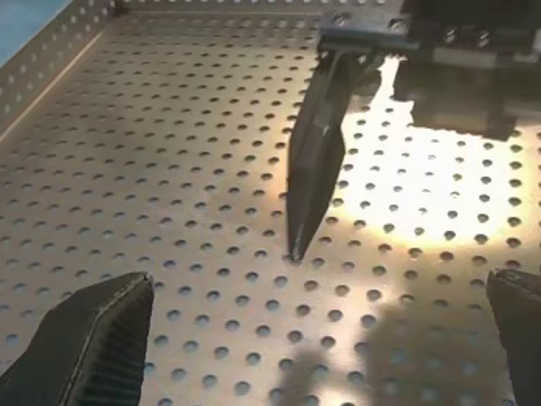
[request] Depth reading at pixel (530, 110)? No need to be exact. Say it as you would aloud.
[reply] twenty-one centimetres
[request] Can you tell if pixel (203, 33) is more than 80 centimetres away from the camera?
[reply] no
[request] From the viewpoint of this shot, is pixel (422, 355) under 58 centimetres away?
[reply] yes
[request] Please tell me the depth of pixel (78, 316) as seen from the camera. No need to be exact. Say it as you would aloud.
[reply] eight centimetres
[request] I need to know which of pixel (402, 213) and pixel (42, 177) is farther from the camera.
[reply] pixel (42, 177)
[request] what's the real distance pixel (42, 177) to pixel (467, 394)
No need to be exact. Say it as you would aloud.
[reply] twenty-eight centimetres
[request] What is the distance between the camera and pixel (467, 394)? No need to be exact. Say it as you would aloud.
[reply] twenty-four centimetres
